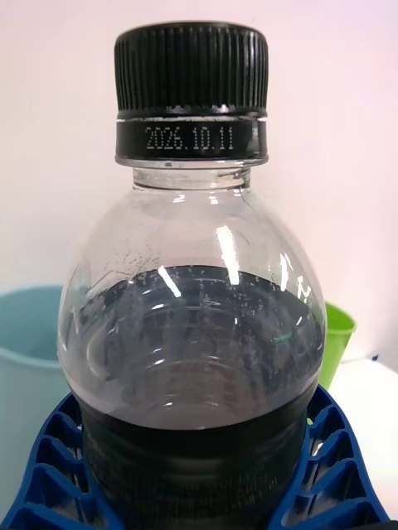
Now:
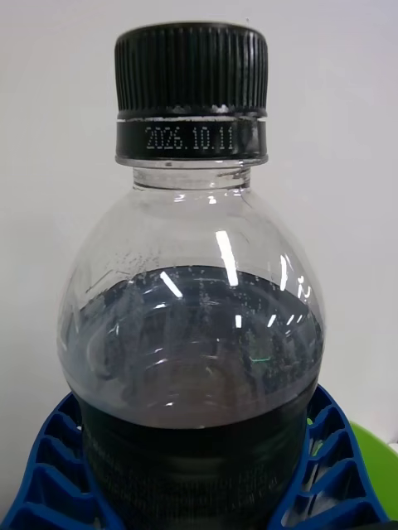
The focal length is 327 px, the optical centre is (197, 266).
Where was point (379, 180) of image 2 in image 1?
[343, 137]
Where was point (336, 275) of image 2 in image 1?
[311, 203]
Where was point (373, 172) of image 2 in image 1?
[338, 131]
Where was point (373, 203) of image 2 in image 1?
[339, 153]
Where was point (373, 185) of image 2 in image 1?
[339, 141]
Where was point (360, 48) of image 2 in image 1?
[327, 46]
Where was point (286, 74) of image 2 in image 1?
[277, 63]
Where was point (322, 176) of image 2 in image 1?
[300, 131]
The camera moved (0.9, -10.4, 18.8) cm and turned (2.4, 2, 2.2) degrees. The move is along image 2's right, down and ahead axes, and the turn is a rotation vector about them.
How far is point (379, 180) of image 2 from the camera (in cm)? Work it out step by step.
Match in image 1: (343, 137)
Lens distortion: small
Corrected for the turn = (343, 137) rotated by (-2.4, -2, -2.2) degrees = (323, 149)
Shift in x = 323 - 379 = -56 px
Pixels from centre = 323 - 197 = 126 px
Depth = (focal length × move right - pixels from centre × move ahead) / shift = (327 × 0.9 - 126 × 18.8) / (-56) = (294.3 - 2368.8) / (-56) = -2074.5 / (-56) = 37.0 cm
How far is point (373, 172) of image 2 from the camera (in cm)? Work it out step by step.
Match in image 1: (338, 131)
Lens distortion: small
Corrected for the turn = (338, 131) rotated by (-2.4, -2, -2.2) degrees = (318, 144)
Shift in x = 318 - 373 = -55 px
Pixels from centre = 318 - 197 = 121 px
Depth = (focal length × move right - pixels from centre × move ahead) / shift = (327 × 0.9 - 121 × 18.8) / (-55) = (294.3 - 2274.8) / (-55) = -1980.5 / (-55) = 36.0 cm
